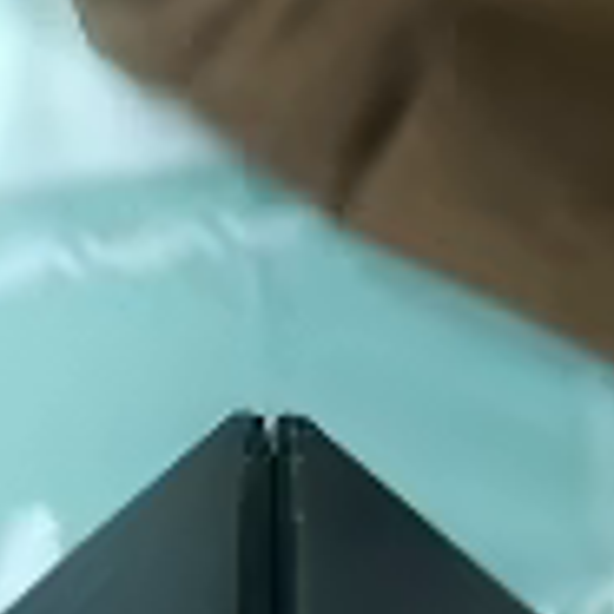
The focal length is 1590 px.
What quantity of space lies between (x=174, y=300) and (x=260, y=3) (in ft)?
0.243

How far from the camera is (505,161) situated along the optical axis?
40.3 cm

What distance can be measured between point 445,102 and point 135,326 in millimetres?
97

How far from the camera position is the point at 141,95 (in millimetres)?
367

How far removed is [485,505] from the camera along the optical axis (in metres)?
0.403

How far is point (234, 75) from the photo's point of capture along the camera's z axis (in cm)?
37.5

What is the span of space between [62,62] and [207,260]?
0.057 meters

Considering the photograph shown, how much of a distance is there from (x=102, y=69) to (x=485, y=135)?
0.328 feet

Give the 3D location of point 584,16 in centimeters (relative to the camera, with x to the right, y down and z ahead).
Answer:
(7.3, -7.6, 41.3)

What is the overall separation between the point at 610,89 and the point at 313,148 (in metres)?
0.087

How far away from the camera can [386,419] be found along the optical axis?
0.392 m

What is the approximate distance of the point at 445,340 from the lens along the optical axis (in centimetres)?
39.9

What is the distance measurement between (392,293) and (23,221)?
0.309 feet

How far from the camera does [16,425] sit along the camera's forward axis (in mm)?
355

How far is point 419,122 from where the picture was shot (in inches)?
15.45

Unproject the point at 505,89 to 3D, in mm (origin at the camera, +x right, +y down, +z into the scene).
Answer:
(51, -56, 403)

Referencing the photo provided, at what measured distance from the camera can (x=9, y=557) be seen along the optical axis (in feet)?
1.161

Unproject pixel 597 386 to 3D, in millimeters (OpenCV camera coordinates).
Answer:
(76, 21, 417)
